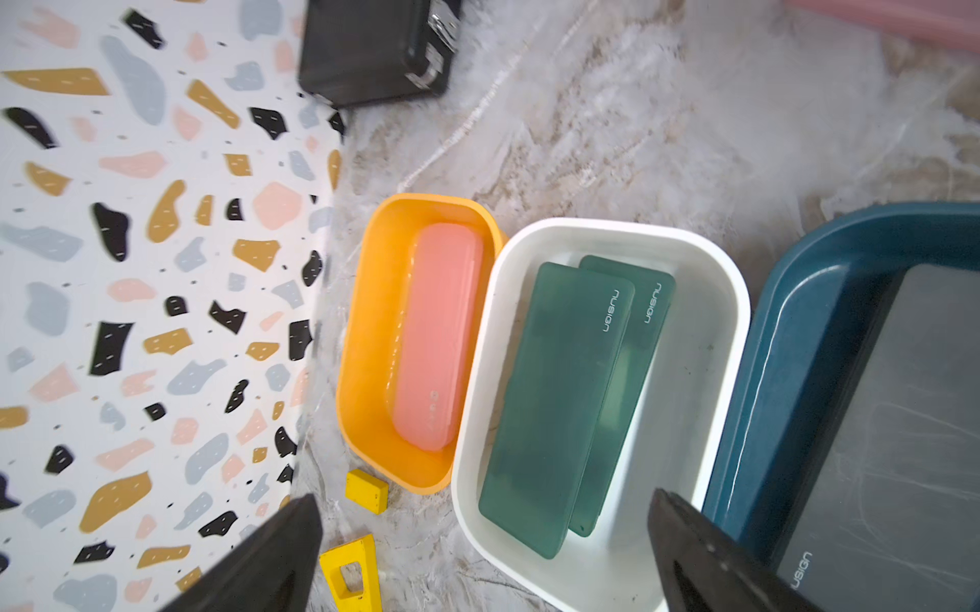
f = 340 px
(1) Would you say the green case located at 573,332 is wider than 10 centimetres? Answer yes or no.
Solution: no
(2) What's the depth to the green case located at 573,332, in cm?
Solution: 24.5 centimetres
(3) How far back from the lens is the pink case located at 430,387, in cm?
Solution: 35.2 centimetres
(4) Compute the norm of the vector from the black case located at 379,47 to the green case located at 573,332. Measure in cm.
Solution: 33.6 centimetres
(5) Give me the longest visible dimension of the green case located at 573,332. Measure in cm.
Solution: 19.5 centimetres
